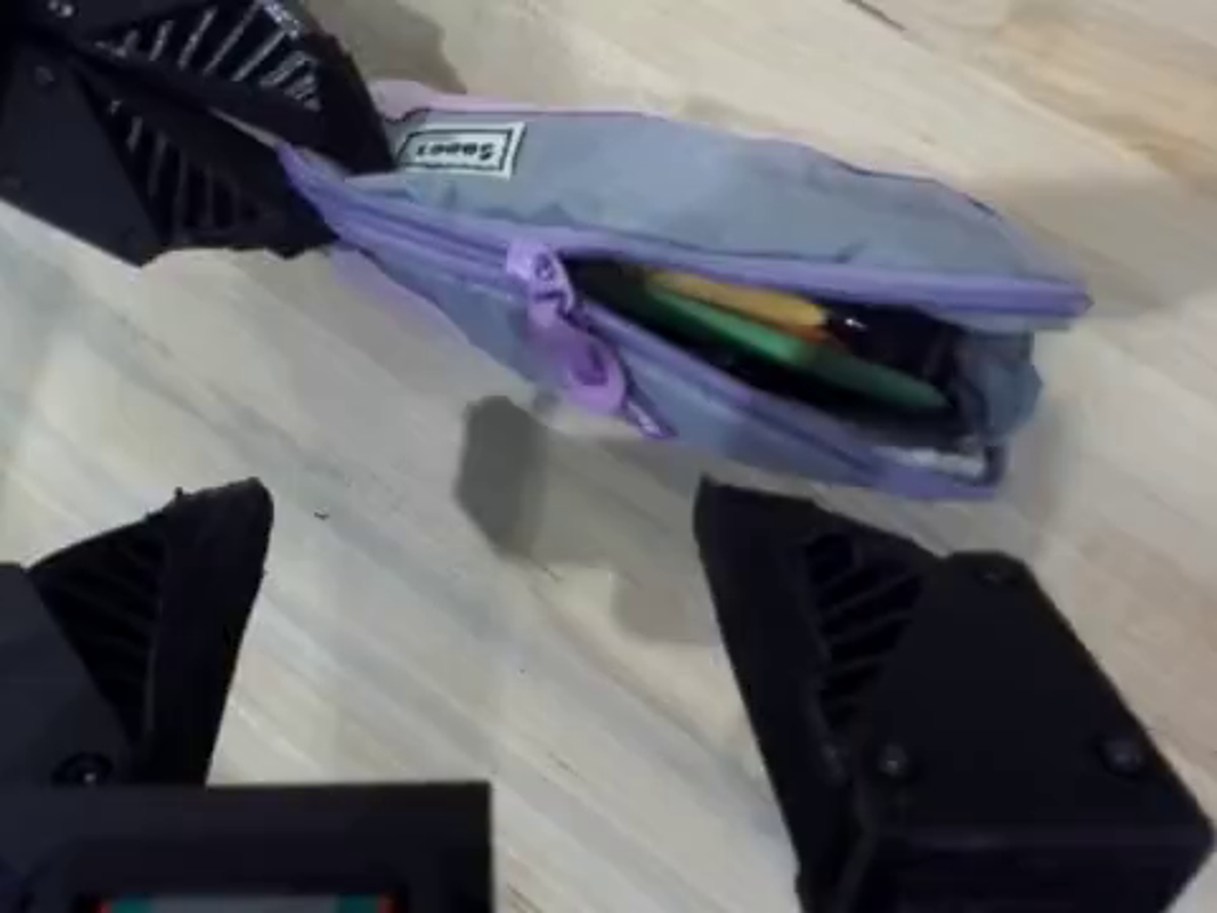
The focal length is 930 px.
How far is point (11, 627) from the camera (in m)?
0.136
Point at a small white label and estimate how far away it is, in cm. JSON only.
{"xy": [470, 148], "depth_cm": 26.4}
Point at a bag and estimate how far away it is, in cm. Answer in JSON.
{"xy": [526, 194], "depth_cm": 23.6}
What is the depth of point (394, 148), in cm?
27.6
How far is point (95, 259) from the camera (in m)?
0.378
